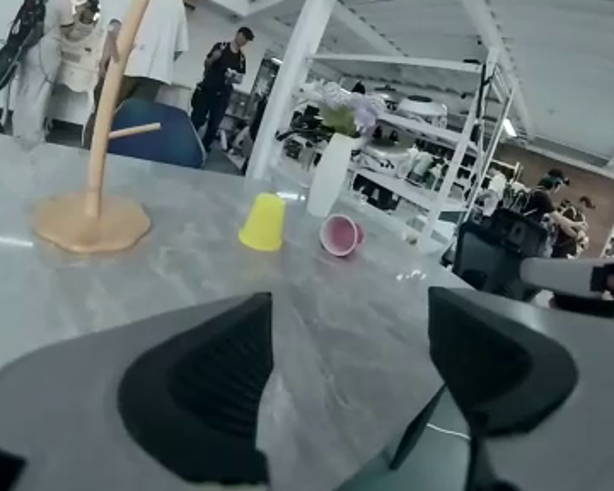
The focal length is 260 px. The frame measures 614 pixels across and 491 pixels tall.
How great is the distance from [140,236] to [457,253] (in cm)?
137.2

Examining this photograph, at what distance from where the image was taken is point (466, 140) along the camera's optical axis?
3.671ft

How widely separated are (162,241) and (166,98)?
18.188 ft

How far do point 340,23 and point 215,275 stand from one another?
157.46 inches

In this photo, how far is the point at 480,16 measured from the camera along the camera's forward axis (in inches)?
53.15

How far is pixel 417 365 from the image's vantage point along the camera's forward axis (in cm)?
29.6

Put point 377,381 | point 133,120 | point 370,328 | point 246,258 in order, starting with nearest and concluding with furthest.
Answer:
point 377,381 < point 370,328 < point 246,258 < point 133,120

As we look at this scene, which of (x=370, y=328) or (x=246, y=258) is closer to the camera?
(x=370, y=328)

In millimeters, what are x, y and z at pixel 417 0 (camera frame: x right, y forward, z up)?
(1124, 1744, 2557)

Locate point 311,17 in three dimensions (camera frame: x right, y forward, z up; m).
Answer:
(-0.042, 2.004, 2.339)

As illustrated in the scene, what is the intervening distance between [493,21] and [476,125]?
181.4 cm

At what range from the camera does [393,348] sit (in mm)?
316

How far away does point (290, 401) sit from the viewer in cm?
22.8

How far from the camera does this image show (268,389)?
233 millimetres

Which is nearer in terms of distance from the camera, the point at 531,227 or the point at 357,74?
the point at 531,227

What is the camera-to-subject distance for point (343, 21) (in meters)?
2.58

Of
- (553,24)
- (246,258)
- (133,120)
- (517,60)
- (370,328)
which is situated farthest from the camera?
(517,60)

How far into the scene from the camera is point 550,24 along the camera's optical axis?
1085 mm

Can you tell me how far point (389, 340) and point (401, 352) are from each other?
2.2cm

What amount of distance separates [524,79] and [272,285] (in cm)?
420.9

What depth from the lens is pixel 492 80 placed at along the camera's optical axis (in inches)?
37.65

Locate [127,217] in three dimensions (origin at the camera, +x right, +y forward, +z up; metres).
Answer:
(-0.270, 0.360, 0.027)

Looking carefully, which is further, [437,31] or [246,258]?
[437,31]
